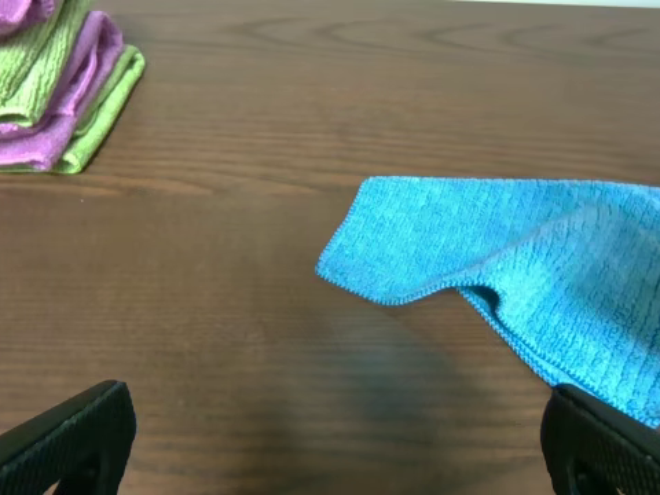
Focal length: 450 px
how far is the blue cloth at [601, 267] off the gripper centerline, left or right (inches)? Use a full sentence.
The lateral move that lines the hand up with the blue cloth at [601, 267] is 6.4 inches right.

gripper pushed 11 inches where it points... still short of the blue cloth at [601, 267]? Answer yes or no.
no

